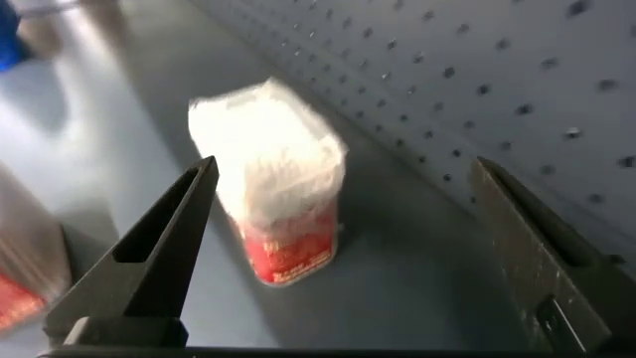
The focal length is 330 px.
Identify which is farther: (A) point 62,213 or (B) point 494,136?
(A) point 62,213

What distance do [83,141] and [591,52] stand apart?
0.359m

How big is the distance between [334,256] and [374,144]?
11.5 centimetres

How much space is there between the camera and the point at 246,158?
0.140 metres

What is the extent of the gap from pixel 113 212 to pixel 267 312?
0.139 meters

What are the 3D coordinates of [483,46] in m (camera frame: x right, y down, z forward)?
(0.086, -0.071, 0.172)

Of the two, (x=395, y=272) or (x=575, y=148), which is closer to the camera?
(x=575, y=148)

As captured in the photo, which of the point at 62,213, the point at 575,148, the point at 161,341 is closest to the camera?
the point at 161,341

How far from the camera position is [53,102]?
0.334 meters

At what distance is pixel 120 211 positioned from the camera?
232 millimetres

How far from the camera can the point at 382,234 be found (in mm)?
218

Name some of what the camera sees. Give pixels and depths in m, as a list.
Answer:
- shelf [427,292]: 0.188 m

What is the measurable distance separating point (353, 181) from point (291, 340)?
123 millimetres

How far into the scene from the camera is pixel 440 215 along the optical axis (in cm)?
22.6

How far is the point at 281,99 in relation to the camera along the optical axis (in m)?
0.176

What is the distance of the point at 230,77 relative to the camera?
14.29 inches

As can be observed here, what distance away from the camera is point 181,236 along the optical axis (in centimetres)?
8.9

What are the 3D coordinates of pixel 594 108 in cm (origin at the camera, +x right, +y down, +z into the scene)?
(11.7, -3.0, 13.9)
